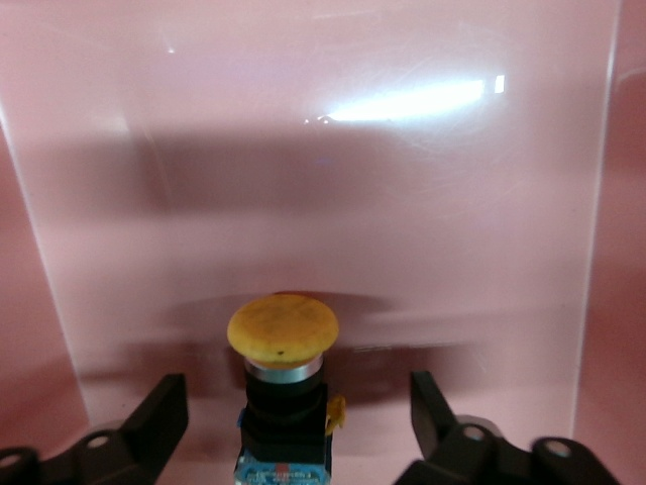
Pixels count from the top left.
Relative to where the jaws point in the wrist view, the button at <283, 328> is 3.2 centimeters up.
The horizontal offset in the image from the tool tip to the tray at <323, 182> is 1.0 centimeters right.
The off-center distance of the button at <283, 328> from the gripper centerline is 0.5 centimeters left.
